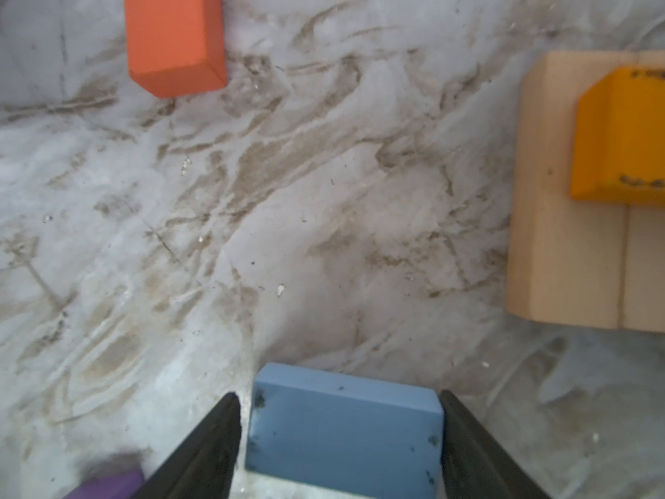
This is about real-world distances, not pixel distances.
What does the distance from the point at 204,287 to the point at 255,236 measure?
2.7 cm

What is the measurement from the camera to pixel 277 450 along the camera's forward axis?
0.289 feet

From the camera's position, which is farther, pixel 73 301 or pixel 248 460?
pixel 73 301

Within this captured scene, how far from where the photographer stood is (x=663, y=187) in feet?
0.21

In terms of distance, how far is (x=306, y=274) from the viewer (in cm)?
10.4

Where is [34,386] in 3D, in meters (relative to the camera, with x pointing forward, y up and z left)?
(0.119, -0.053, 0.123)

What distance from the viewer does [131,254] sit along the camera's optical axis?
114 mm

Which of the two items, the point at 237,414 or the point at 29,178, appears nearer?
the point at 237,414

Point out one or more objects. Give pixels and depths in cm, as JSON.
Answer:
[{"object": "blue block", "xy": [342, 431], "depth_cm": 8.6}]

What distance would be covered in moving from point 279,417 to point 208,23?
126mm

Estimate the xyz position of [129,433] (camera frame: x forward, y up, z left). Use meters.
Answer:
(0.113, -0.068, 0.080)

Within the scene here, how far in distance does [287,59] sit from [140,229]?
8.5 centimetres

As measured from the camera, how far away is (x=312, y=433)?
0.09 meters

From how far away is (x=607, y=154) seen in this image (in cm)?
6.7

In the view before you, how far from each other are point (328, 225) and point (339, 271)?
0.02 m

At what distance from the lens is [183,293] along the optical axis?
0.363 feet

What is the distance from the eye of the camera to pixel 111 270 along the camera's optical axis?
0.377 feet
